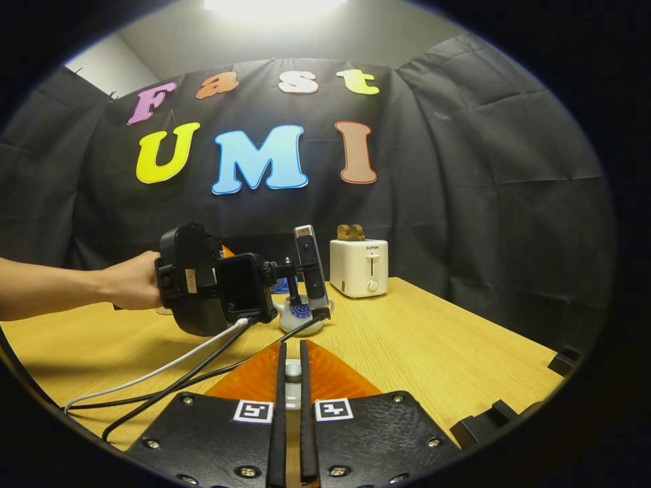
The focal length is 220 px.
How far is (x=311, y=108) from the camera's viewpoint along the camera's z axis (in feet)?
2.476

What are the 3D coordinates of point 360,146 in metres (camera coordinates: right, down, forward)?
(0.154, -0.441, 0.789)

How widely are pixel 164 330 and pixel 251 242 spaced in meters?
0.481

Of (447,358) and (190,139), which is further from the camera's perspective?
(190,139)

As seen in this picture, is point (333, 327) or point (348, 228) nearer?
point (333, 327)

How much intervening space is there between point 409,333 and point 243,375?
329 millimetres

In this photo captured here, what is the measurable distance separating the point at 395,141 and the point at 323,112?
1.107 feet

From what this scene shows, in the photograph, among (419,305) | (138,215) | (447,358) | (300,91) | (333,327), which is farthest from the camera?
(300,91)

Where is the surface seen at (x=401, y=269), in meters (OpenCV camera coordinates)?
(0.302, 0.111, 0.818)

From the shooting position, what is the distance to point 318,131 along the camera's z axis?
0.755 metres

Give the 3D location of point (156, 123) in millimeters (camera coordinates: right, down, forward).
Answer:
(-747, -660, 620)

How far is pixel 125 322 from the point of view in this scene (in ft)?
0.925

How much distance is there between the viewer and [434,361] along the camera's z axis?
0.230 m

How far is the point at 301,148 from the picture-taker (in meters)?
0.742

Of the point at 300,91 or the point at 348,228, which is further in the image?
the point at 300,91

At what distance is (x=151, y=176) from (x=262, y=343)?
83.1 centimetres

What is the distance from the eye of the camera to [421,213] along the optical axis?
0.778 meters

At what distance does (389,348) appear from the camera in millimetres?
288

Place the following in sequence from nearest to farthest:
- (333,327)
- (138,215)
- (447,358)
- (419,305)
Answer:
(447,358) → (333,327) → (419,305) → (138,215)

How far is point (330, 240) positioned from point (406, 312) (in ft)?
1.386

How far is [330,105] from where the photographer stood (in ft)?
2.522

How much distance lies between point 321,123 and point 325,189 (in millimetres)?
335

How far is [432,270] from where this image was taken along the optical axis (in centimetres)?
75.2
